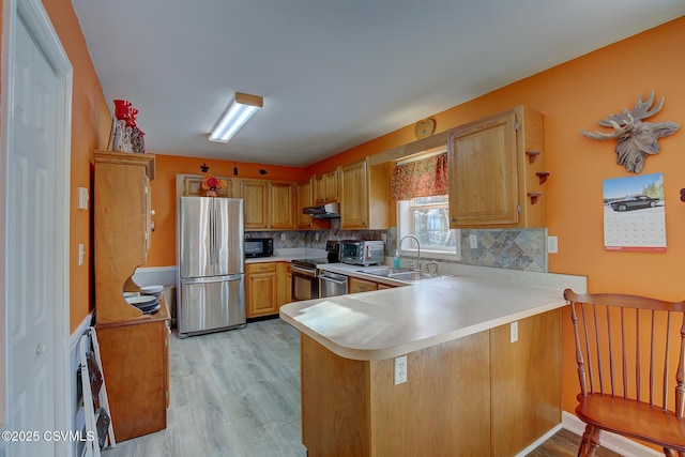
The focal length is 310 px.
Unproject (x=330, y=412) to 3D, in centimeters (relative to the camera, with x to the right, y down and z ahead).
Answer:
(-6, 91, 155)

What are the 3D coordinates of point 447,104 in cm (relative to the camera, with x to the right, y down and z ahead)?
(96, -113, 287)

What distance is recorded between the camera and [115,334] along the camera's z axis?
2.07 meters

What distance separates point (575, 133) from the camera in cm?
211

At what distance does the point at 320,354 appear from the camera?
1636 mm

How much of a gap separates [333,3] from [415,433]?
6.85 feet

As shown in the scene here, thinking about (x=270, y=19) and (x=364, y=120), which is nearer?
(x=270, y=19)

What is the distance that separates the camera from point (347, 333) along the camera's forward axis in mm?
1338

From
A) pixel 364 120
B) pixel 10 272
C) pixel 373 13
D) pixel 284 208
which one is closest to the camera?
pixel 10 272

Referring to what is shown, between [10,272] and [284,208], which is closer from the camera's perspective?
[10,272]

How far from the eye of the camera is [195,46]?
1918 mm

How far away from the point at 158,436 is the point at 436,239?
2.84 metres

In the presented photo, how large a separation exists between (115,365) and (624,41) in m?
3.79

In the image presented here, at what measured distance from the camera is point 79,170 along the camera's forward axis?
180 cm

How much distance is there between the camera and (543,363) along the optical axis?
2.01 meters

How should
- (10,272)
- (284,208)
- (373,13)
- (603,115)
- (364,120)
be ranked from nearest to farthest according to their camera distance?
(10,272) → (373,13) → (603,115) → (364,120) → (284,208)

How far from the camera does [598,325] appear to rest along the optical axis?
2025 mm

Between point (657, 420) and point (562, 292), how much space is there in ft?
2.55

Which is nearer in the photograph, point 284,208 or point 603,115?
point 603,115

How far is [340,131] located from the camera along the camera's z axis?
3666mm

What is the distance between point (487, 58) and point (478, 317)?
169 centimetres

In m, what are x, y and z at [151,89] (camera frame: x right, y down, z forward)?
(-1.52, -1.11, 2.50)

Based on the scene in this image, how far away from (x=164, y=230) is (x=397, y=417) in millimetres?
4406
